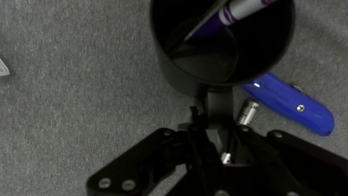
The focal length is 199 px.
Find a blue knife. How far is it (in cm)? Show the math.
Location: (291, 105)
Edge pixels: (283, 115), (298, 90)
Apparent span = √((298 − 283)² + (115 − 90)²) = 29 px
Real span ≈ 3.2 cm
Depth = focal length × real span ÷ apparent span = 199 × 3.2 ÷ 29 = 22.0 cm
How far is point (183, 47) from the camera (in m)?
0.190
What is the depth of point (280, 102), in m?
0.220
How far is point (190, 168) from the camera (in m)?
0.109
